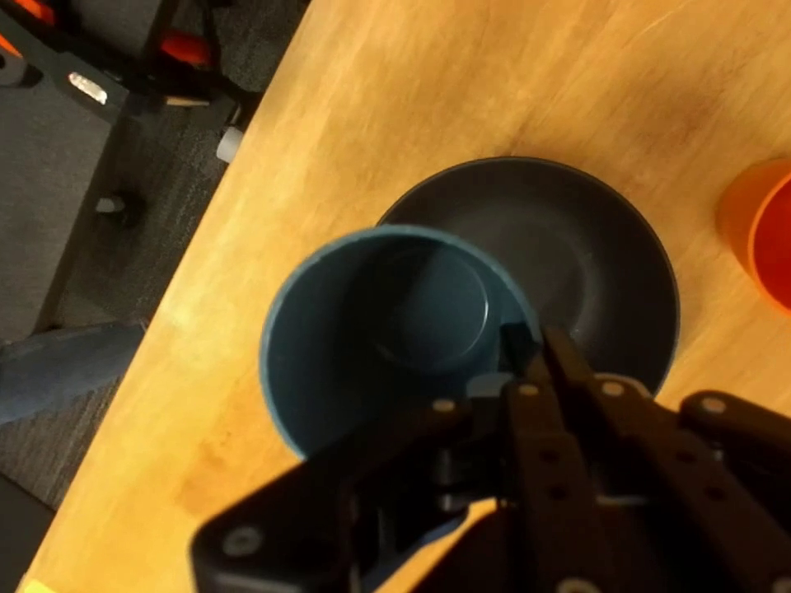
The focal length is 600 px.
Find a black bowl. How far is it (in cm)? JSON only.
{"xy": [524, 207], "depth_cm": 35.2}
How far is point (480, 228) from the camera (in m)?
0.37
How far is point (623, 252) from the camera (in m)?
0.32
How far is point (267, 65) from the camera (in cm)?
108.2
